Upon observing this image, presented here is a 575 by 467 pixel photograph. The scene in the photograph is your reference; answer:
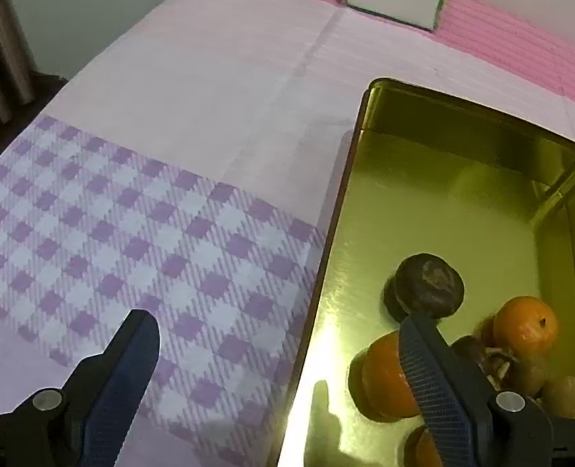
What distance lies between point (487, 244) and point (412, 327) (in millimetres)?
162

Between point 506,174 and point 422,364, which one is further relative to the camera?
point 506,174

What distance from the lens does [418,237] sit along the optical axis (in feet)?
0.784

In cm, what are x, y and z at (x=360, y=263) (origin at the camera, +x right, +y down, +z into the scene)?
(4.0, 1.7, 22.8)

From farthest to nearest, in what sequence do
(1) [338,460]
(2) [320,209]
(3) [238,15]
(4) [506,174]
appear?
(3) [238,15], (4) [506,174], (2) [320,209], (1) [338,460]

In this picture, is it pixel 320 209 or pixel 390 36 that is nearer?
pixel 320 209

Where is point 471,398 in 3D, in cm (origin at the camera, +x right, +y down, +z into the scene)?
(3.9, 3.6, 7.7)

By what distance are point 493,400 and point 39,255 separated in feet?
0.777

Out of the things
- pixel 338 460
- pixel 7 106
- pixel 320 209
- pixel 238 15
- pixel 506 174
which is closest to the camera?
pixel 338 460

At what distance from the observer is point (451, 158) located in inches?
10.71

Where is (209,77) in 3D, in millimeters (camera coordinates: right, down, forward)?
(-59, -118, 297)

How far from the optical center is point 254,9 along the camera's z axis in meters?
0.353

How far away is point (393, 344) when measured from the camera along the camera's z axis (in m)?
0.176

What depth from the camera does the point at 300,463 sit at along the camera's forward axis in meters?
0.174

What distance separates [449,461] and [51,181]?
0.264 metres

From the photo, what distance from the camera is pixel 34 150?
250 mm

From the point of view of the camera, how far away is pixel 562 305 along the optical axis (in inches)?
8.76

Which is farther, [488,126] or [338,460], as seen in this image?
[488,126]

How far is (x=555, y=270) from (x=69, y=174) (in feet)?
1.077

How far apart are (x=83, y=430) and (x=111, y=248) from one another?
169 millimetres

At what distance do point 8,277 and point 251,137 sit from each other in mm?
180

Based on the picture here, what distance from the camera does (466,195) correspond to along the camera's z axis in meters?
0.258

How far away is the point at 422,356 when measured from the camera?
0.099 meters
